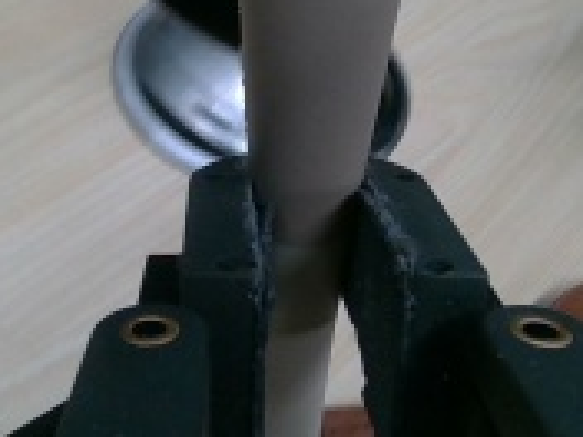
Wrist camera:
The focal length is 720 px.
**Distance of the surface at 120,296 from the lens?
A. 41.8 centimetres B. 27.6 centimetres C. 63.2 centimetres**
B.

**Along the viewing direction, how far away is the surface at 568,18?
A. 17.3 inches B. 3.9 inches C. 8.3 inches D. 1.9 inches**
A.

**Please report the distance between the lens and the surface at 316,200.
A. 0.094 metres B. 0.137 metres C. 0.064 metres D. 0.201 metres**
A.

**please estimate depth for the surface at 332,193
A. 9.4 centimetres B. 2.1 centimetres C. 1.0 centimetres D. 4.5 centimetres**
A.

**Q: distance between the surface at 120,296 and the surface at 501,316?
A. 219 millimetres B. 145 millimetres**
A.

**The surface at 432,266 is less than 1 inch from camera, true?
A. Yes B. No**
B.

